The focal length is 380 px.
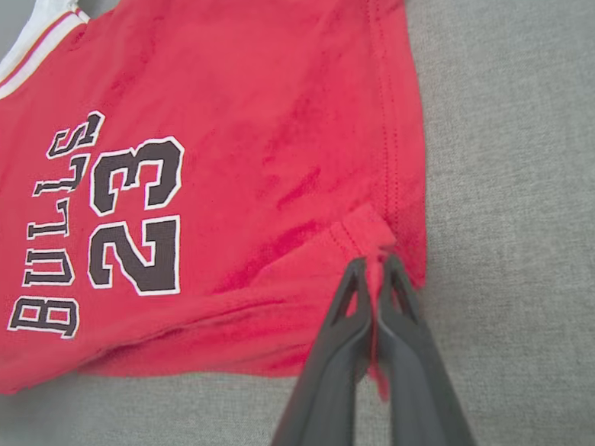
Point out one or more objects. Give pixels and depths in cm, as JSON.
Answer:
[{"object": "jersey", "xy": [248, 120], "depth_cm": 19.4}]

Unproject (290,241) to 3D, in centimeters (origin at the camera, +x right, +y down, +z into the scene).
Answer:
(-0.3, 0.8, 17.3)

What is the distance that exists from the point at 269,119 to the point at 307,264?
0.241 ft

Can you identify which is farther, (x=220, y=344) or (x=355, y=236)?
(x=220, y=344)

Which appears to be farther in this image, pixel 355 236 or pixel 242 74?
pixel 242 74

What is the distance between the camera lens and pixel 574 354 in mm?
112

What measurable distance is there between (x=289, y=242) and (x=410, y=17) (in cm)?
11.7

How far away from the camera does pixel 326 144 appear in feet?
0.572

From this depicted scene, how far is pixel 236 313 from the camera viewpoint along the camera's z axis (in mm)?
175

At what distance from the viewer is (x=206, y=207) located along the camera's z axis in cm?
20.5

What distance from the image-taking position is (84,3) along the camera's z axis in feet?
1.191

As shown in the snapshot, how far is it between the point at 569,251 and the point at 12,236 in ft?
1.135

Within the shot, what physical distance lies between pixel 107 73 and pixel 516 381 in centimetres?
29.4

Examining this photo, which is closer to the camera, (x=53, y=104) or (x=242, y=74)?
(x=242, y=74)

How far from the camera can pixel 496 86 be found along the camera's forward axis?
14.1cm

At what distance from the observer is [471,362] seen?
0.129m

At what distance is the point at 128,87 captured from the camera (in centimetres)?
26.4

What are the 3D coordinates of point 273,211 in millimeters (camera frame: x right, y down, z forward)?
(-11, -5, 180)
